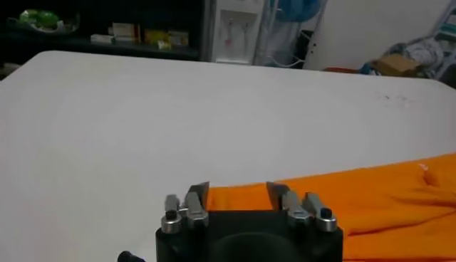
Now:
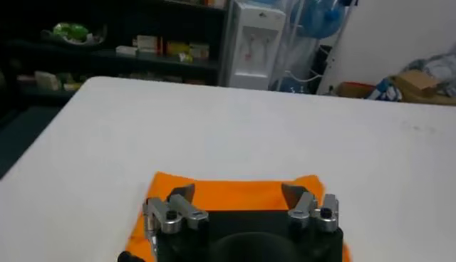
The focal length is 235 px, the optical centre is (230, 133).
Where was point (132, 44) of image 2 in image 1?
[107, 32]
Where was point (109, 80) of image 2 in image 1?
[64, 55]
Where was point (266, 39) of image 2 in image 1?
[245, 23]
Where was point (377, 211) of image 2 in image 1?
[338, 170]
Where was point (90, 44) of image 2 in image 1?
[62, 32]
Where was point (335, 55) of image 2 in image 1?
[317, 39]
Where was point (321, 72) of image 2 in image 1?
[303, 57]
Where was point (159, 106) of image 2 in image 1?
[117, 78]
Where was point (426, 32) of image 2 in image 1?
[405, 15]
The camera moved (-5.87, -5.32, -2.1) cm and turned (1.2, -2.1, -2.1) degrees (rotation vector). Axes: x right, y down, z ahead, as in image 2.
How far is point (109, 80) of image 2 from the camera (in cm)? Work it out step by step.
Same point in image 1: (64, 55)
Lens distortion: small
Corrected for the turn = (64, 55) rotated by (-1.2, 2.1, 2.1) degrees = (80, 57)
Parallax in x = 80 − 109 = -29 px
Pixels from centre = 80 − 230 = -150 px
Depth = (focal length × move right − pixels from centre × move ahead) / parallax = (235 × (-5.87) − (-150) × (-2.1)) / (-29) = (-1379.45 − 315) / (-29) = -1694.45 / (-29) = 58.4 cm
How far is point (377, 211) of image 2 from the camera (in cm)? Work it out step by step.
Same point in image 1: (338, 170)
Lens distortion: small
Corrected for the turn = (338, 170) rotated by (-1.2, 2.1, 2.1) degrees = (347, 180)
Parallax in y = 180 − 211 = -31 px
Pixels from centre = 180 − 133 = 47 px
Depth = (focal length × move down − pixels from centre × move ahead) / parallax = (235 × (-5.32) − 47 × (-2.1)) / (-31) = (-1250.2 − (-98.7)) / (-31) = -1151.5 / (-31) = 37.1 cm
